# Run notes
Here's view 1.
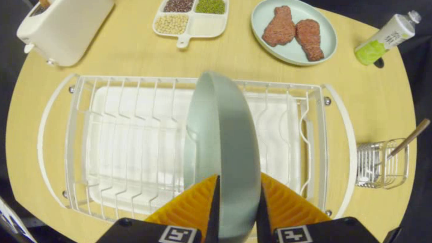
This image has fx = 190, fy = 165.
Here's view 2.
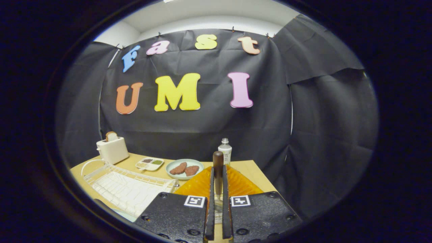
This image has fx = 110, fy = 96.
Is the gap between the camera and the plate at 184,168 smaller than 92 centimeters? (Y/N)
Y.

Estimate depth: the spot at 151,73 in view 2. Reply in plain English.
The spot at 151,73 in view 2 appears at a camera distance of 65.7 centimeters.

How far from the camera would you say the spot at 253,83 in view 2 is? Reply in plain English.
Judging by eye, the spot at 253,83 in view 2 is 72.3 centimeters from the camera.

